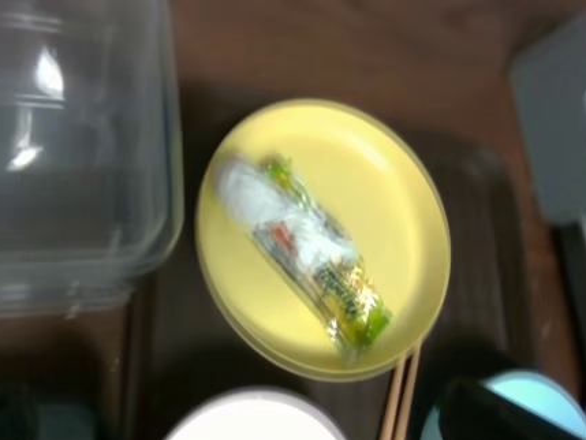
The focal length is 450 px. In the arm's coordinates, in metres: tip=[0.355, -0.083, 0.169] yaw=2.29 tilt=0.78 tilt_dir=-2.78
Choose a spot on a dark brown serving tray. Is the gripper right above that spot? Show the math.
Dark brown serving tray: at (191, 361)
Where the gripper would land: (136, 378)
Gap right in the picture ≈ 0.033 m
Gap up in the picture ≈ 0.010 m
Picture right, in the arm's axes = (cos(yaw), sin(yaw)) = (cos(2.29), sin(2.29)) = (-0.659, 0.752)
Picture up, in the arm's axes = (-sin(yaw), cos(yaw)) = (-0.752, -0.659)
Move = gap right × picture right + gap up × picture up = 0.033 × (-0.659, 0.752) + 0.010 × (-0.752, -0.659) = (-0.029, 0.018) m
New position = tip + move = (0.355, -0.083) + (-0.029, 0.018) = (0.326, -0.065) m
Distance to move = √((-0.029)² + 0.018²) = 0.034 m
Lined up (within 0.02 m)? 0.034 ≥ 0.02, so no
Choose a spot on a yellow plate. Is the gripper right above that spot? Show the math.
Yellow plate: at (361, 171)
Where the gripper would land: (136, 378)
Gap right in the picture ≈ 0.153 m
Gap up in the picture ≈ 0.146 m
Picture right, in the arm's axes = (cos(yaw), sin(yaw)) = (cos(2.29), sin(2.29)) = (-0.659, 0.752)
Picture up, in the arm's axes = (-sin(yaw), cos(yaw)) = (-0.752, -0.659)
Move = gap right × picture right + gap up × picture up = 0.153 × (-0.659, 0.752) + 0.146 × (-0.752, -0.659) = (-0.211, 0.019) m
New position = tip + move = (0.355, -0.083) + (-0.211, 0.019) = (0.144, -0.064) m
Distance to move = √((-0.211)² + 0.019²) = 0.212 m
Lined up (within 0.02 m)? 0.212 ≥ 0.02, so no
